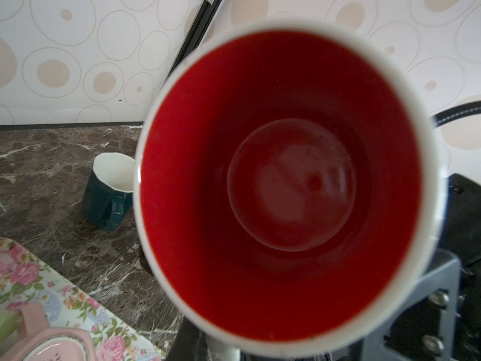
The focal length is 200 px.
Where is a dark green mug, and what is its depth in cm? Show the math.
Pixel: (108, 195)
Edges: (100, 228), (121, 153)
Size in the image = √((121 − 100)² + (228 − 153)²) = 78 px
True size ≈ 12.8 cm
Distance = focal length × true size ÷ size in the image = 200 × 12.8 ÷ 78 = 32.8 cm
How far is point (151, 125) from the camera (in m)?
0.065
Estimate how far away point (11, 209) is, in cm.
30.2
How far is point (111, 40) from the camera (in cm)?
45.0
